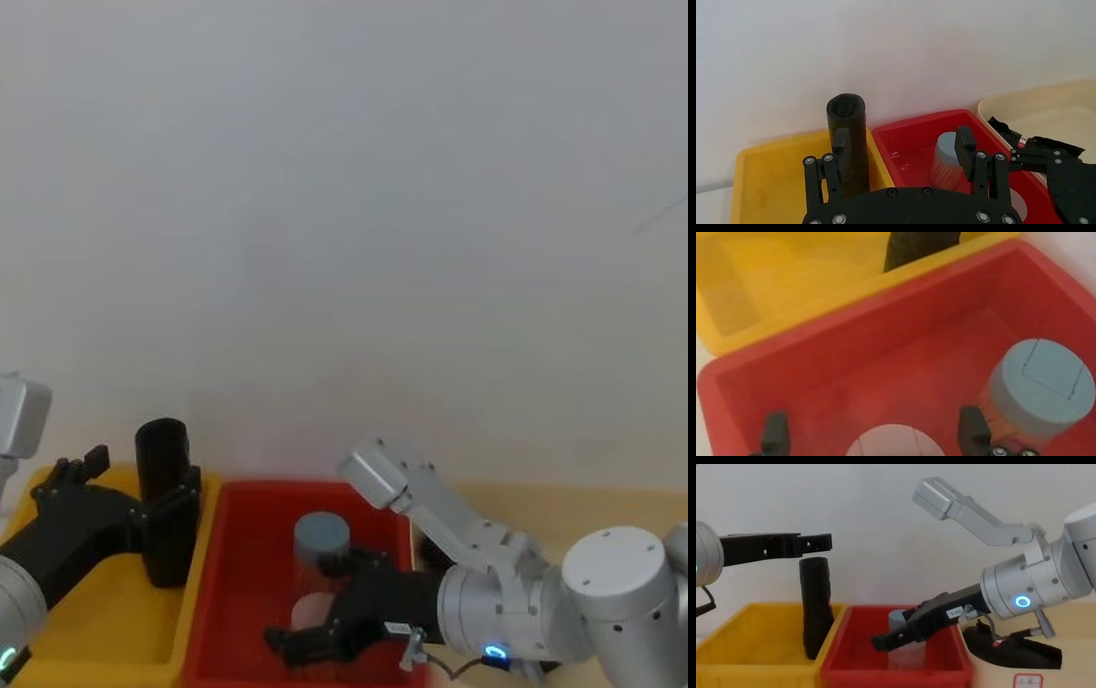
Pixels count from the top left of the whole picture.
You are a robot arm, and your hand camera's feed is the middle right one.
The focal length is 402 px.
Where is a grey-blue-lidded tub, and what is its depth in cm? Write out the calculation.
Pixel: (1040, 389)
Endpoints: (1008, 350), (1059, 433)
Size in pixels = √((1059 - 1008)² + (433 - 350)²) = 97 px
Actual size ≈ 5.0 cm
Distance = focal length · actual size / size in pixels = 402 · 5.0 / 97 = 20.7 cm
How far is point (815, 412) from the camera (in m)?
0.273
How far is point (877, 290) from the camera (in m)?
0.249
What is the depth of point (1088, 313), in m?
0.255
